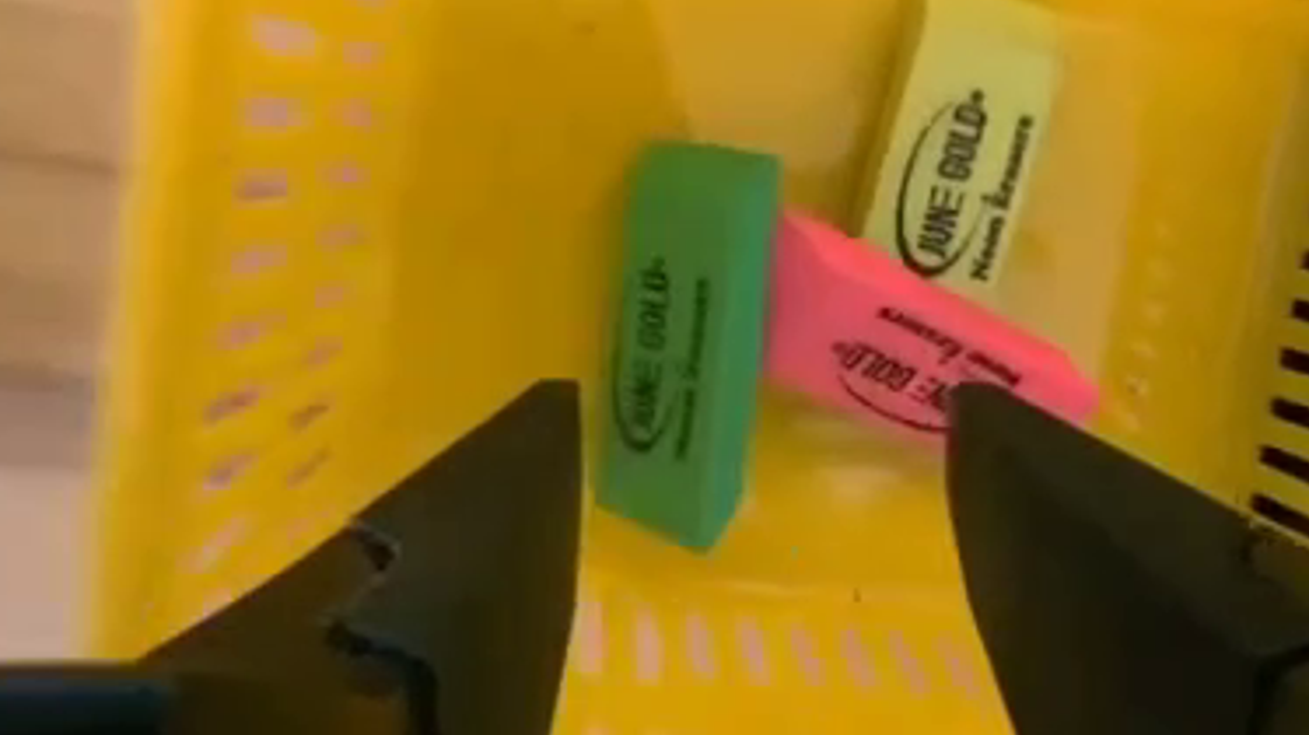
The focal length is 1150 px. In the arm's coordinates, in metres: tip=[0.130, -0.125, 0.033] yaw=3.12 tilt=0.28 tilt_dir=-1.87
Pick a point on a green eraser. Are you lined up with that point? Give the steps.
Green eraser: pixel (680, 337)
Where the gripper would land: (746, 368)
Gap right in the picture ~ -0.007 m
Gap up in the picture ~ 0.003 m
Picture right, in the arm's axes = (cos(yaw), sin(yaw)) = (cos(3.12), sin(3.12)) = (-1.000, 0.022)
Picture up, in the arm's axes = (-sin(yaw), cos(yaw)) = (-0.022, -1.000)
Move = gap right * picture right + gap up * picture up = -0.007 * (-1.000, 0.022) + 0.003 * (-0.022, -1.000) = (0.007, -0.003) m
New position = tip + move = (0.130, -0.125) + (0.007, -0.003) = (0.137, -0.128) m
Distance to move = sqrt(0.007**2 + (-0.003)**2) = 0.008 m
Lined up (within 0.02 m)? 0.008 < 0.02, so yes
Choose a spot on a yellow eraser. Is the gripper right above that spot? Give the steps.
Yellow eraser: pixel (957, 148)
Where the gripper would land: (746, 368)
Gap right in the picture ~ 0.030 m
Gap up in the picture ~ 0.026 m
Picture right, in the arm's axes = (cos(yaw), sin(yaw)) = (cos(3.12), sin(3.12)) = (-1.000, 0.022)
Picture up, in the arm's axes = (-sin(yaw), cos(yaw)) = (-0.022, -1.000)
Move = gap right * picture right + gap up * picture up = 0.030 * (-1.000, 0.022) + 0.026 * (-0.022, -1.000) = (-0.031, -0.025) m
New position = tip + move = (0.130, -0.125) + (-0.031, -0.025) = (0.099, -0.150) m
Distance to move = sqrt((-0.031)**2 + (-0.025)**2) = 0.040 m
Lined up (within 0.02 m)? 0.040 >= 0.02, so no
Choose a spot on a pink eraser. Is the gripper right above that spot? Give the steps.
Pink eraser: pixel (897, 362)
Where the gripper would land: (746, 368)
Gap right in the picture ~ 0.020 m
Gap up in the picture ~ 0.000 m
Picture right, in the arm's axes = (cos(yaw), sin(yaw)) = (cos(3.12), sin(3.12)) = (-1.000, 0.022)
Picture up, in the arm's axes = (-sin(yaw), cos(yaw)) = (-0.022, -1.000)
Move = gap right * picture right + gap up * picture up = 0.020 * (-1.000, 0.022) + 0.000 * (-0.022, -1.000) = (-0.020, 0.000) m
New position = tip + move = (0.130, -0.125) + (-0.020, 0.000) = (0.110, -0.125) m
Distance to move = sqrt((-0.020)**2 + 0.000**2) = 0.02000 m
Lined up (within 0.02 m)? 0.02000 >= 0.02, so no
